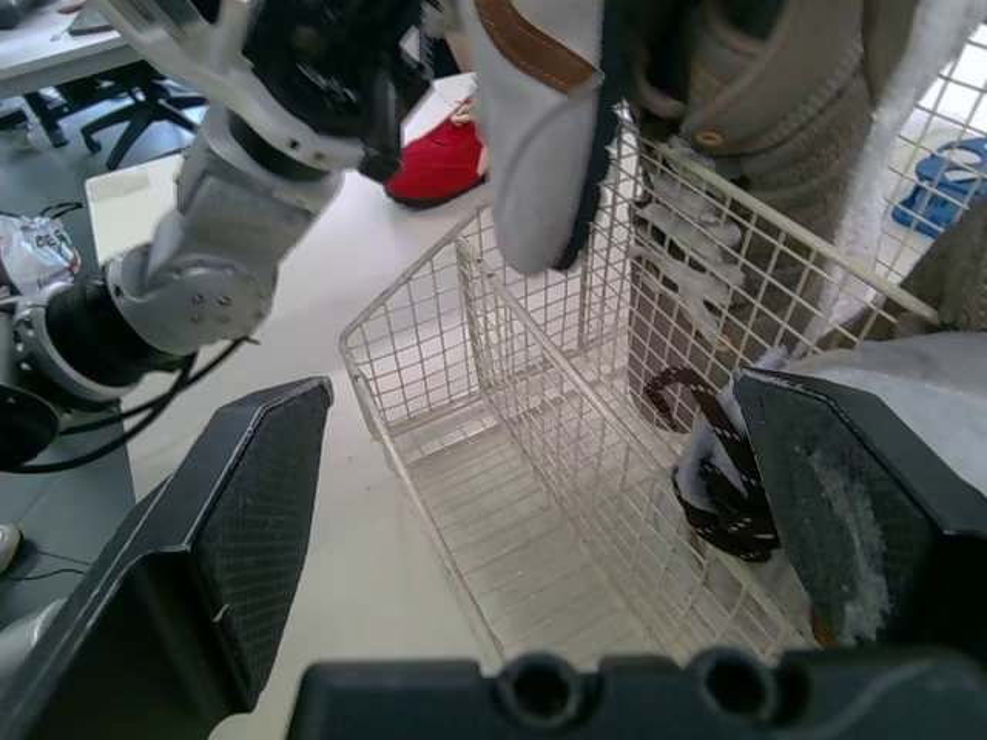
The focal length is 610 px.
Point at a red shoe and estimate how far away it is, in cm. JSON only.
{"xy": [443, 168], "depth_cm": 52.4}
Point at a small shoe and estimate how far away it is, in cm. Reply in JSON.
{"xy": [549, 57], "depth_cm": 16.5}
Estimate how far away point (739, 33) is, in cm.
17.4
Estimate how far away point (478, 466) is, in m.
0.356
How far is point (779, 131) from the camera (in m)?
0.181
